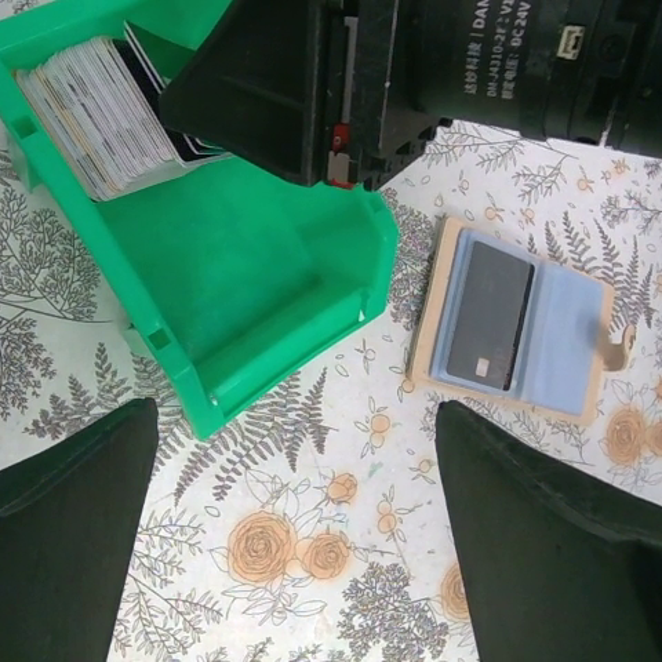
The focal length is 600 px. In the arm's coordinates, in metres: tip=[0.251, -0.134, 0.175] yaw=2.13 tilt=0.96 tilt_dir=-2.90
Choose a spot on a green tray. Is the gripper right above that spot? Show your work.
Green tray: at (244, 258)
Spot straight below the gripper: (201, 387)
Gap right in the picture ≈ 0.039 m
Gap up in the picture ≈ 0.064 m
Picture right, in the arm's axes = (cos(yaw), sin(yaw)) = (cos(2.13), sin(2.13)) = (-0.531, 0.848)
Picture up, in the arm's axes = (-sin(yaw), cos(yaw)) = (-0.848, -0.531)
Move = gap right × picture right + gap up × picture up = 0.039 × (-0.531, 0.848) + 0.064 × (-0.848, -0.531) = (-0.075, -0.001) m
New position = tip + move = (0.251, -0.134) + (-0.075, -0.001) = (0.176, -0.135) m
Length of the move = √((-0.075)² + (-0.001)²) = 0.075 m
Lined up (within 0.02 m)? 0.075 ≥ 0.02, so no
